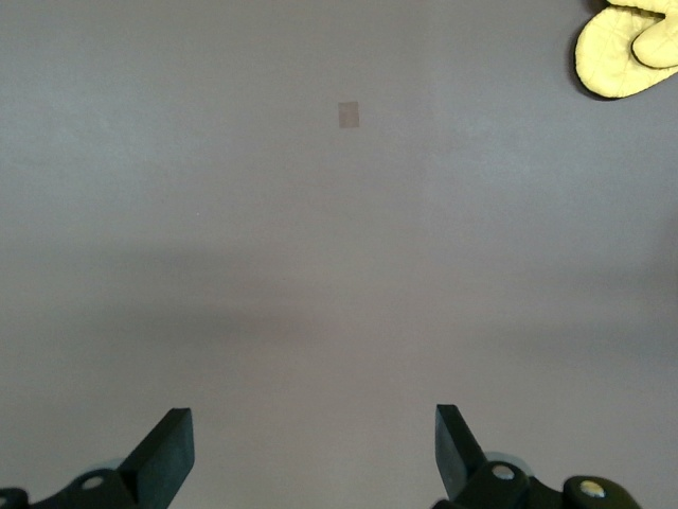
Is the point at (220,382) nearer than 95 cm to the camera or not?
yes
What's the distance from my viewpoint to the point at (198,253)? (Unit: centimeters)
Roughly 52 cm from the viewpoint.
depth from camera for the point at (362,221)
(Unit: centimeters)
Maybe 51 cm.
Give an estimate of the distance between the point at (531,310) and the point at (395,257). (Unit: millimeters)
roughly 189 mm
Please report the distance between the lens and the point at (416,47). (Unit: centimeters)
Around 48 cm.
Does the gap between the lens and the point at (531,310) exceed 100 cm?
no
